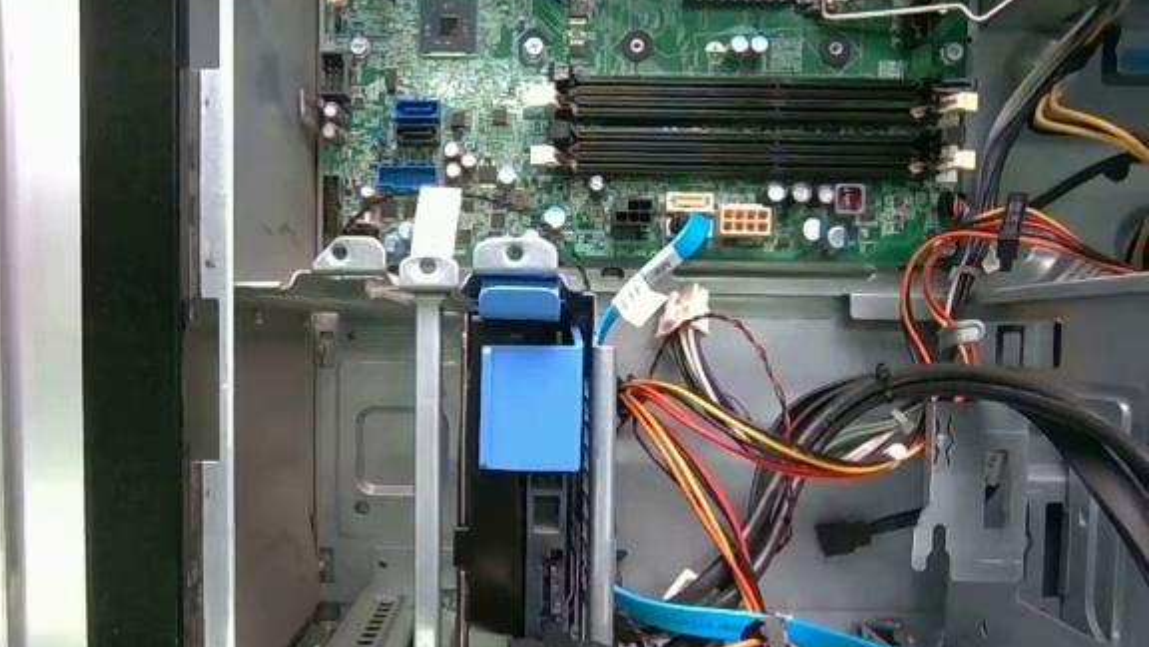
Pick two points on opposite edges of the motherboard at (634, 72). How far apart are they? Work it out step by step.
Physical span ≈ 24.1 cm
Edges: (322, 70), (964, 75)
Span in the image = √((964 - 322)² + (75 - 70)²) = 642 px
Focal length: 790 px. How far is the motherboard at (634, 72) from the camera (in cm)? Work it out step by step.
Distance from the camera = focal length × physical span / span in the image = 790 × 24.1 / 642 = 29.7 cm
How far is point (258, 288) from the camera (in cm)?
16.3
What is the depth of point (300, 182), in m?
0.283
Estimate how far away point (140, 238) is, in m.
0.147
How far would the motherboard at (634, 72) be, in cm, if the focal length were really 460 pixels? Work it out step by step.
Distance from the camera = focal length × physical span / span in the image = 460 × 24.1 / 642 = 17.3 cm
